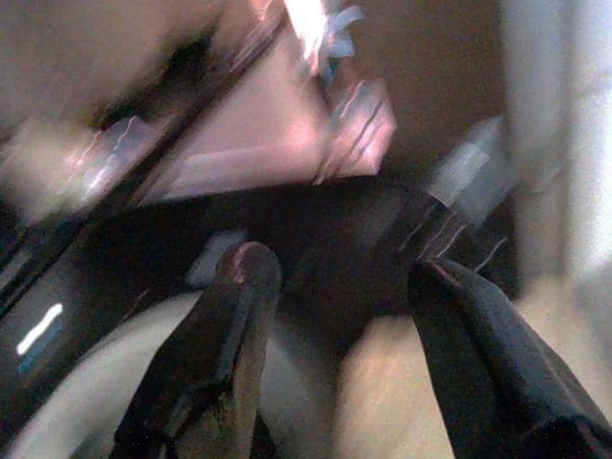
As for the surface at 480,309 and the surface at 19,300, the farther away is the surface at 19,300.
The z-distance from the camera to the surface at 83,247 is 41.4 cm.
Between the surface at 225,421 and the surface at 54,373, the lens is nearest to the surface at 225,421.
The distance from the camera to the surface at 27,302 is 38.5 cm.
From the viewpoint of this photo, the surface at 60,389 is 38.6 cm away.
